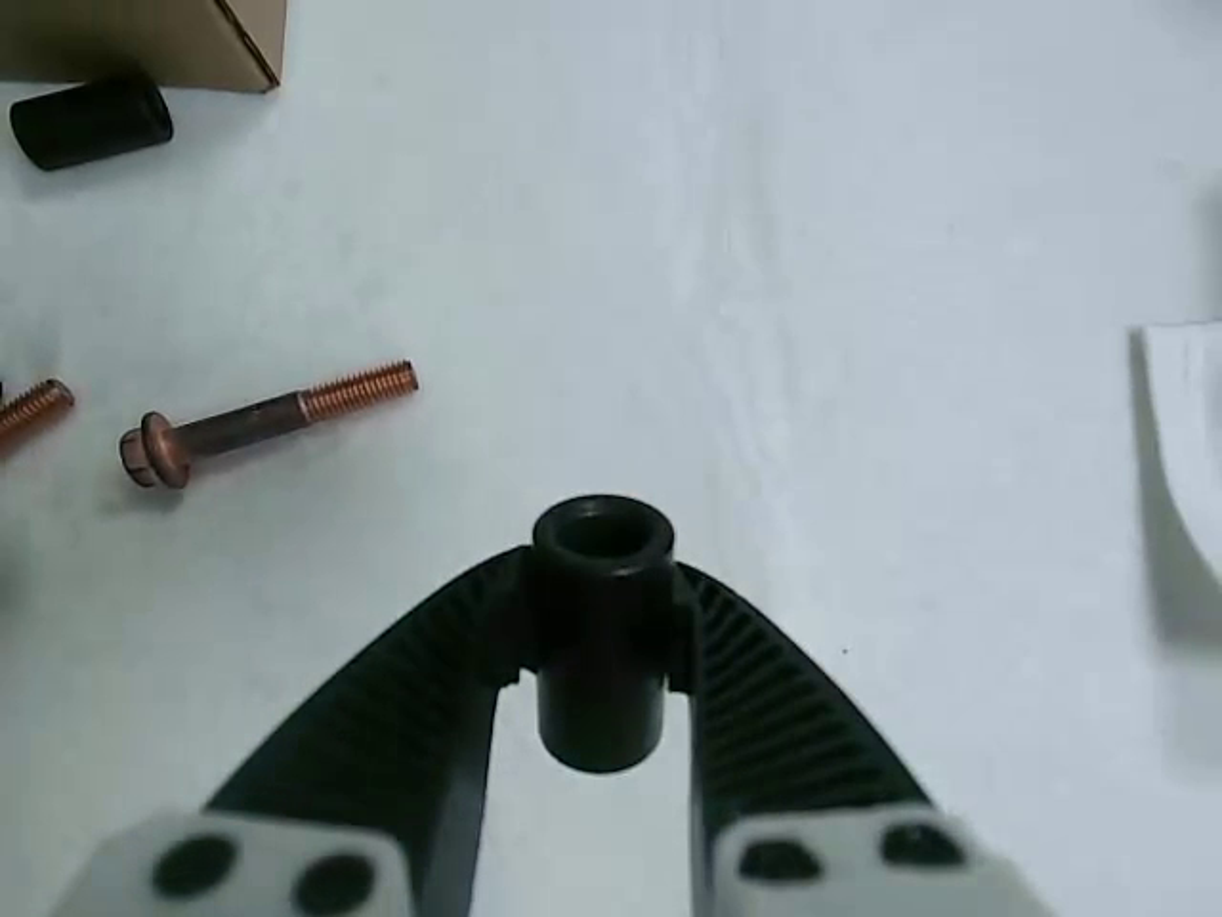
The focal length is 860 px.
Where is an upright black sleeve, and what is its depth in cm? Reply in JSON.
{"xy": [606, 652], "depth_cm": 12.3}
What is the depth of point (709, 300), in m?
0.236
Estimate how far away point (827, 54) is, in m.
0.243
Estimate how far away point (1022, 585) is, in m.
0.231
